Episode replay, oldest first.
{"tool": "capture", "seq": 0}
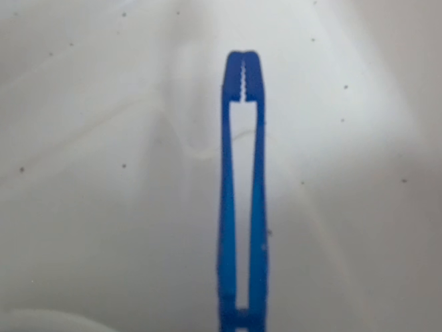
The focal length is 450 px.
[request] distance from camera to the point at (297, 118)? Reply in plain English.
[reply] In this image, the depth of the point at (297, 118) is roughly 0.118 meters.
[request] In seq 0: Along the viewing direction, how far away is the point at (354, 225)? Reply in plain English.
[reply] The distance from the camera to the point at (354, 225) is 0.123 meters.
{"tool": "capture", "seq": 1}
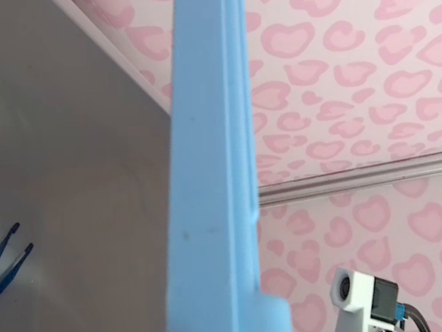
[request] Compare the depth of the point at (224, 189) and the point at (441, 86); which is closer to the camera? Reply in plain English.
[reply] Checking the point at (224, 189) against the point at (441, 86), the one with less depth is the point at (224, 189).
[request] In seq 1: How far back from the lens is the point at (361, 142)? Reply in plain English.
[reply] The photo places the point at (361, 142) at a depth of 0.828 meters.
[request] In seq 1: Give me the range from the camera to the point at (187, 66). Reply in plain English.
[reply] By my estimate, the point at (187, 66) is 0.080 meters from the camera.
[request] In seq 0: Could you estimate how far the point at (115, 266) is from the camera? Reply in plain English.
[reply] The point at (115, 266) lies at roughly 0.118 meters from the camera.
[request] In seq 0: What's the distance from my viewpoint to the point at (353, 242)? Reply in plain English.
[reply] Looking through the camera, the point at (353, 242) is about 0.124 meters away.
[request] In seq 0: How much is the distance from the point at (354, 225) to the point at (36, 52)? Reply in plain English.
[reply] The actual distance between the point at (354, 225) and the point at (36, 52) is close to 0.092 meters.
